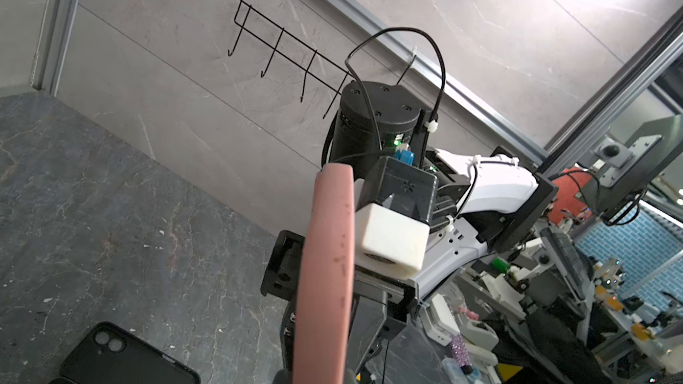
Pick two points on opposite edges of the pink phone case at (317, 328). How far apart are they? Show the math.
Real size ≈ 1.1 cm
Opposite edges: (295, 326), (348, 331)
Size in the image = sqrt((348 - 295)^2 + (331 - 326)^2) = 53 px
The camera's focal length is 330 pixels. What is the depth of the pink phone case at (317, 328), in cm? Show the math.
Distance = focal length * real size / size in the image = 330 * 1.1 / 53 = 6.8 cm
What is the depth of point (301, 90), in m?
0.703
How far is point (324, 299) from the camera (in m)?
0.069
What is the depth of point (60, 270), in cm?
44.2
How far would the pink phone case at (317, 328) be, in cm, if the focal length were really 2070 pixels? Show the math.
Distance = focal length * real size / size in the image = 2070 * 1.1 / 53 = 43.0 cm
